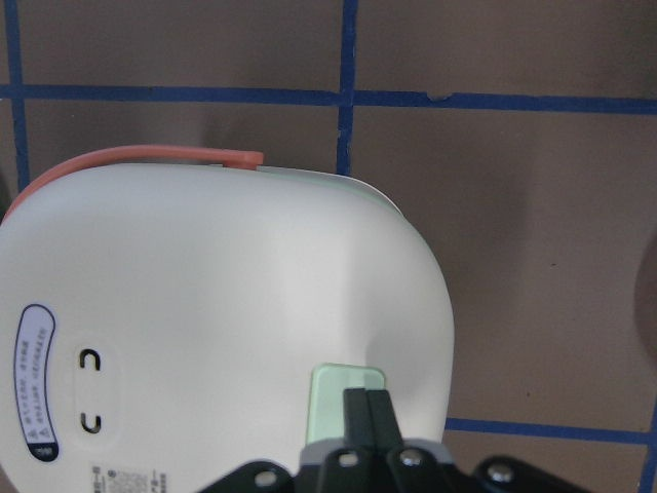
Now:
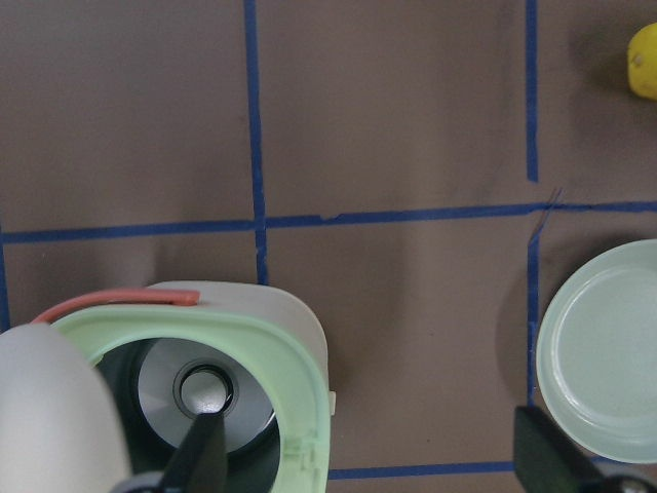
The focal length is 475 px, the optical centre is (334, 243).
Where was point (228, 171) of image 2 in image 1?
[311, 21]
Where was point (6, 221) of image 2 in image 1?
[28, 69]
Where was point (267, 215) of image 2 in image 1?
[357, 88]
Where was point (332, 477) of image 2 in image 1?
hidden
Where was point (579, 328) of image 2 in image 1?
out of view
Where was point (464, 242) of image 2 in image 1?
[616, 147]
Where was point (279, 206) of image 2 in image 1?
[374, 79]
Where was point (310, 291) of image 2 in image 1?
[401, 193]
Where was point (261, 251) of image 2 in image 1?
[344, 132]
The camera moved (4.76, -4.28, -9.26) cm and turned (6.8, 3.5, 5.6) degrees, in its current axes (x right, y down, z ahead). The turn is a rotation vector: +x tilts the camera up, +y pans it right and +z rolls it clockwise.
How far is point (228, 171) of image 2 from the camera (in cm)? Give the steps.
In image 1: (311, 21)
Lens distortion: small
Without the rotation = (311, 21) rotated by (-6.8, -3.5, -5.6) degrees = (265, 90)
Shift in y = 90 - 171 = -81 px
Pixels from centre = 90 - 243 = -153 px
Depth = (focal length · move down - pixels from centre · move ahead) / shift = (475 · (-4.28) - (-153) · (-9.26)) / (-81) = (-2033 - 1416.78) / (-81) = -3449.78 / (-81) = 42.6 cm
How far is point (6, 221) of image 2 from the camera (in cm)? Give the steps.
In image 1: (28, 69)
Lens distortion: small
Without the rotation = (28, 69) rotated by (-6.8, -3.5, -5.6) degrees = (-17, 156)
Shift in y = 156 - 221 = -65 px
Pixels from centre = 156 - 243 = -87 px
Depth = (focal length · move down - pixels from centre · move ahead) / shift = (475 · (-4.28) - (-87) · (-9.26)) / (-65) = (-2033 - 805.62) / (-65) = -2838.62 / (-65) = 43.7 cm
